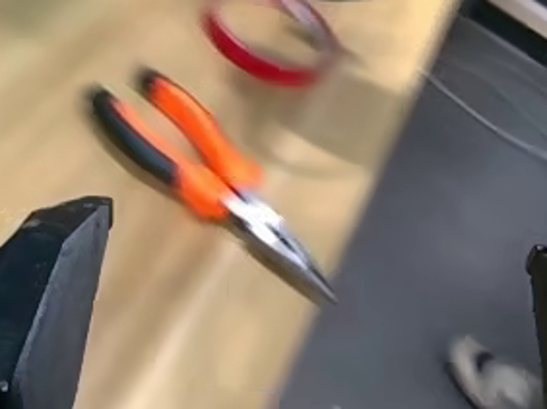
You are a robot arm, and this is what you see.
What's the as-the-crow-flies distance from point [220, 297] to point [220, 270], in mm? A rough figure will do. Answer: About 16 millimeters, straight-line.
What is the depth value of point [336, 400], in mm? A rough figure will do. Answer: It's about 1084 millimeters away.
Taking 900 millimeters as the threshold, is point [363, 280] beyond it from the camera? True or false? Answer: true
Work out whether point [220, 297] or point [377, 330] is the more distant one. Answer: I'd go with point [377, 330].
Find the depth of point [80, 22]. Answer in mm. A rough figure will do. Answer: 457 millimeters from the camera.
What's the 3D distance point [189, 336] to point [80, 22], in mm? A rough figure will do. Answer: Around 216 millimeters, point to point.
Give me the range from the camera to point [189, 336]. Answer in mm. A rough figure will do. Answer: Estimated at 345 millimeters.
Compute the depth of point [220, 270] in camera coordinates. Answer in mm. A rough figure will do. Answer: It's 377 millimeters away.
